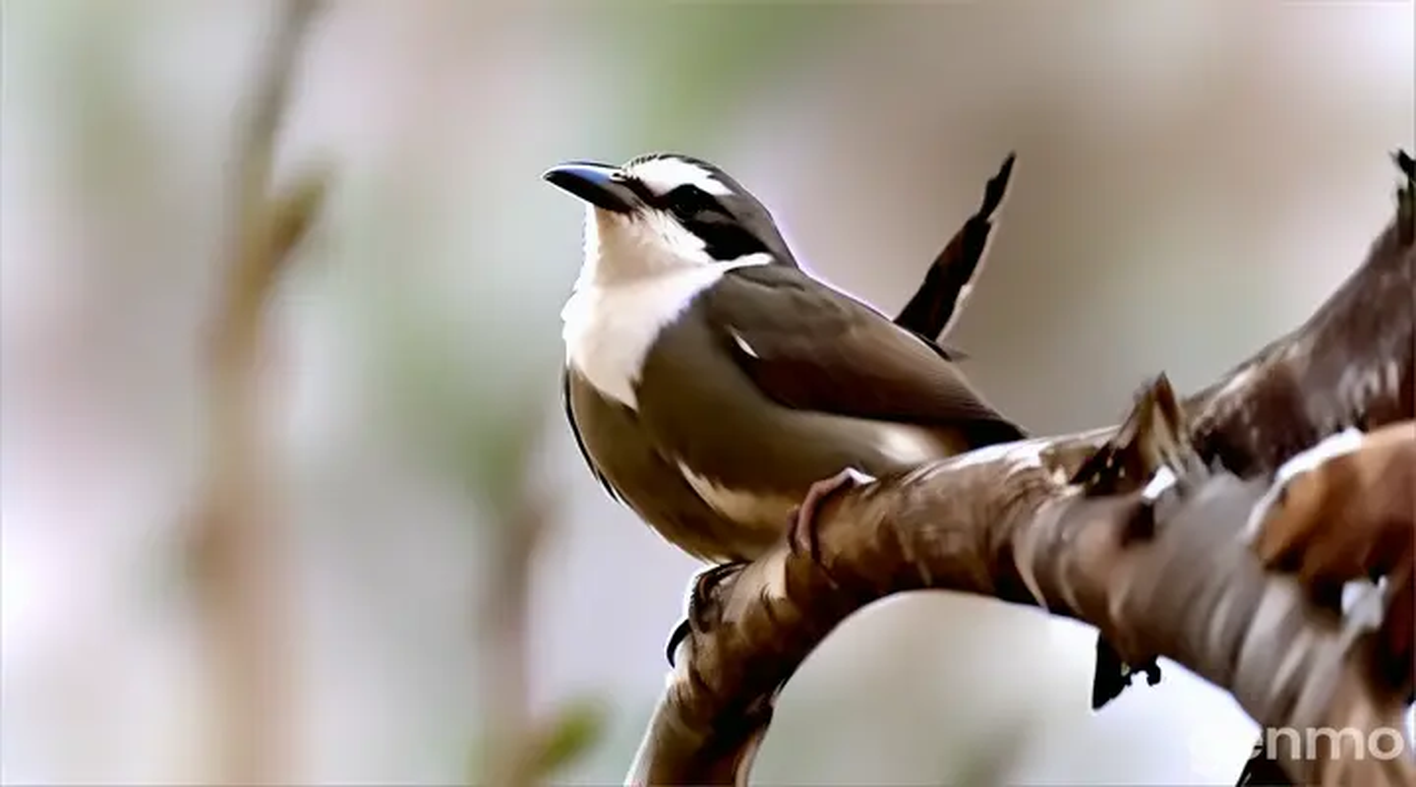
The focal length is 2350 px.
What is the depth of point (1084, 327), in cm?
53.3
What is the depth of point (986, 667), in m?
0.53
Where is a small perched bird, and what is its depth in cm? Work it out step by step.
Pixel: (734, 364)
Edge pixels: (545, 176), (887, 471)
Size in the image = √((887 - 545)² + (471 - 176)²) = 452 px
Actual size ≈ 9.8 cm
Distance from the camera = focal length · actual size / size in the image = 2350 · 9.8 / 452 = 51.0 cm
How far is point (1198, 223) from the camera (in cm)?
52.3
